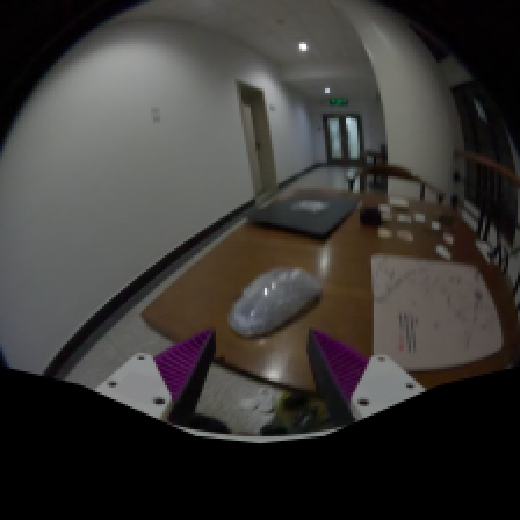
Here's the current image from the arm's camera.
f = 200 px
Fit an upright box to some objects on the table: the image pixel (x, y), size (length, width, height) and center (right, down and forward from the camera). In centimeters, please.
- clear plastic package: [279, 293]; [11.5, 5.4, 3.3]; [1.8, 4.8, 24.0] cm

